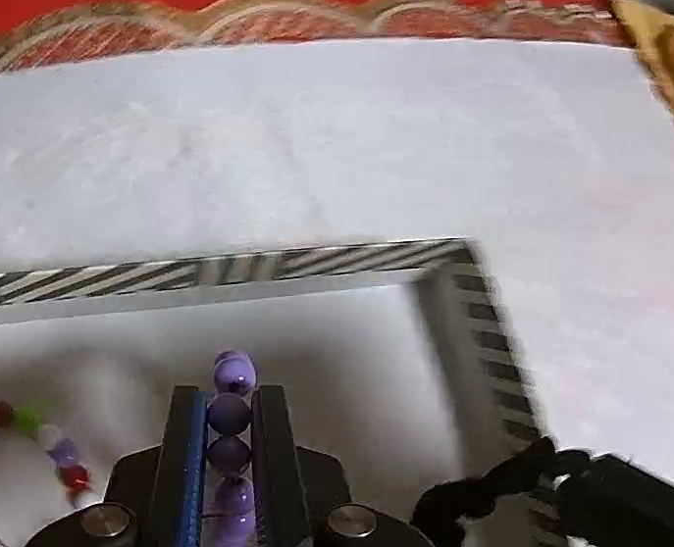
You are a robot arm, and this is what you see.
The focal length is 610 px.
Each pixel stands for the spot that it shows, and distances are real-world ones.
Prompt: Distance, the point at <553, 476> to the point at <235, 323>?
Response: 0.130 m

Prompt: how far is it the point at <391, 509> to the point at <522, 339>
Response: 0.106 m

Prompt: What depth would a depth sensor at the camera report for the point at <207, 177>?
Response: 0.259 m

